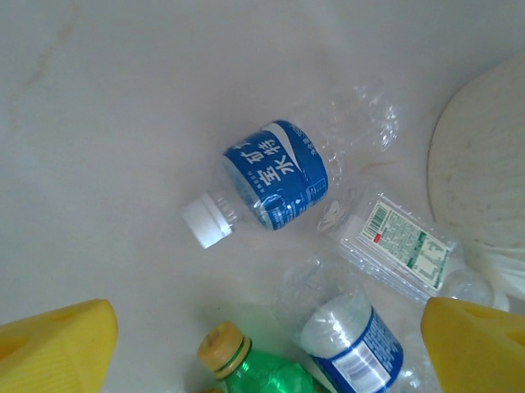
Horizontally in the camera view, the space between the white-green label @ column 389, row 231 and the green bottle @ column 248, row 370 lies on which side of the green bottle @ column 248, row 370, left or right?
right

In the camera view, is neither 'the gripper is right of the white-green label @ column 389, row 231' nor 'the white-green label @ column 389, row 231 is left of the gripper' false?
no

